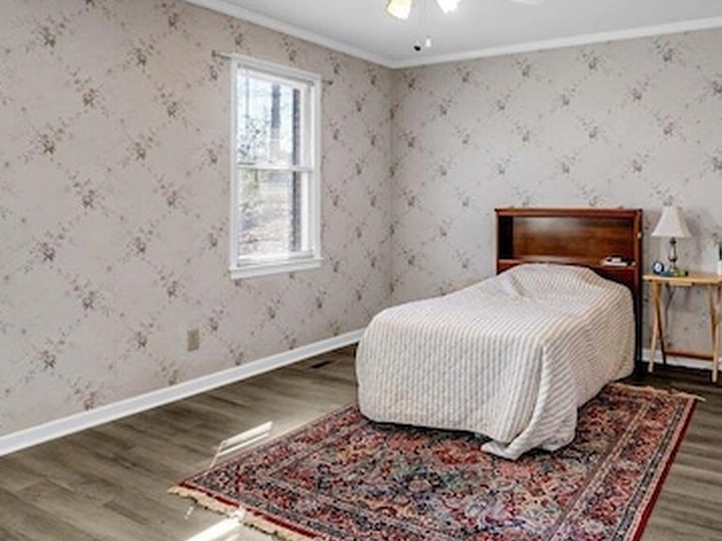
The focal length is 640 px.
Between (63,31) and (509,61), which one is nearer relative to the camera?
(63,31)

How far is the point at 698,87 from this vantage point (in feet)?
14.8

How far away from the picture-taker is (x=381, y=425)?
3.53 metres

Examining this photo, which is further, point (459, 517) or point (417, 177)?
point (417, 177)

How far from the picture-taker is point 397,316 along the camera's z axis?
11.6 feet

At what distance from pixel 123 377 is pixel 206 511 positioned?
138cm

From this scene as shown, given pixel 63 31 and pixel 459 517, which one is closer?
pixel 459 517

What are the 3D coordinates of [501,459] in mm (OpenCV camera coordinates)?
(651, 860, 3077)

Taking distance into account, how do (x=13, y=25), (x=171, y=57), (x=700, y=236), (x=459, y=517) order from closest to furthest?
(x=459, y=517) < (x=13, y=25) < (x=171, y=57) < (x=700, y=236)

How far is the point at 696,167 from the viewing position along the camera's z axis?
4.58 metres

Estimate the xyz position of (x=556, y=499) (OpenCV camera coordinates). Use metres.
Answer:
(0.78, 0.91, 2.69)

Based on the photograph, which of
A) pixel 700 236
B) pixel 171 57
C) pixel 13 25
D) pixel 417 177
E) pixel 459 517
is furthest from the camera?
pixel 417 177

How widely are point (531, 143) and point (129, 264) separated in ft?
10.7

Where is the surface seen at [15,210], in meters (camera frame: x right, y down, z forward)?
(-1.69, -0.30, 3.14)

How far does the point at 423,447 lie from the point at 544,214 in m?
2.53

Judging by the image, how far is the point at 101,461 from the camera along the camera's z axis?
309cm

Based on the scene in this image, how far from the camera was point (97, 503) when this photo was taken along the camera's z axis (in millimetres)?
2680

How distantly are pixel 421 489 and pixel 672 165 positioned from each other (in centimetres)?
323

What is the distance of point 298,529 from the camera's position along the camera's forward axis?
2.48m

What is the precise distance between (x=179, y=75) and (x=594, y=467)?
10.3 ft

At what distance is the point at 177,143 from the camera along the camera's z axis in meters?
3.91

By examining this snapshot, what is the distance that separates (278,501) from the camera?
2.69 metres

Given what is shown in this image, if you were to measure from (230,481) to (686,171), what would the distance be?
377cm
